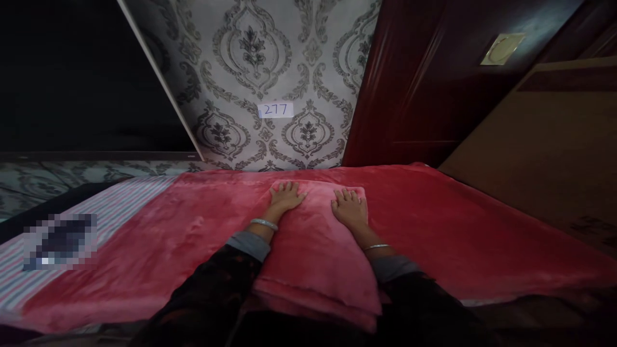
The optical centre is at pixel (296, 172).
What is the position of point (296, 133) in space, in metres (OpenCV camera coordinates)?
(-0.002, -0.215, 0.640)

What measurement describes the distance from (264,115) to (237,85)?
0.139m

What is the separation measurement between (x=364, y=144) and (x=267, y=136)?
41.4cm

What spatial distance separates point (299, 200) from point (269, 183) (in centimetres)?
21.8

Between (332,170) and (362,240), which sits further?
(332,170)

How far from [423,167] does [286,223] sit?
2.478ft

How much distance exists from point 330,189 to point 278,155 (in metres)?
0.325

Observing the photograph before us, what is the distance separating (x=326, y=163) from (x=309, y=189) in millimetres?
297

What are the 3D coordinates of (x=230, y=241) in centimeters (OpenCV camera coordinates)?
(-12.9, 17.2, 29.9)

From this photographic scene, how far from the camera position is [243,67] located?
47.1 centimetres

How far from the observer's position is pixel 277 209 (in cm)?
41.2

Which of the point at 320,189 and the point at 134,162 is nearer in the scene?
the point at 320,189

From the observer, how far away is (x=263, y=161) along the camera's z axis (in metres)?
0.725

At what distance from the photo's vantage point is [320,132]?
646mm

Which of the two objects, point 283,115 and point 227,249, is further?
point 283,115

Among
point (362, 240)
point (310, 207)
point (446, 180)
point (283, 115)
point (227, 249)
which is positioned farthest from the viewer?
point (446, 180)

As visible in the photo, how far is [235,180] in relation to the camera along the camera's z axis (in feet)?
2.151

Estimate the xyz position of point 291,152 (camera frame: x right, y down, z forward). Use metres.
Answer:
(-0.027, -0.124, 0.704)

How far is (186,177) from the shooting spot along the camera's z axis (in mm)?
673

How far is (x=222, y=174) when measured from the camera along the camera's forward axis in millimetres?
704

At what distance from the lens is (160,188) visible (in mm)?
622

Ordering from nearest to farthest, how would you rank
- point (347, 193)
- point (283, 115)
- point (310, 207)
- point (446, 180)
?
point (310, 207) < point (347, 193) < point (283, 115) < point (446, 180)

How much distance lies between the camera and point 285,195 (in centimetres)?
48.4
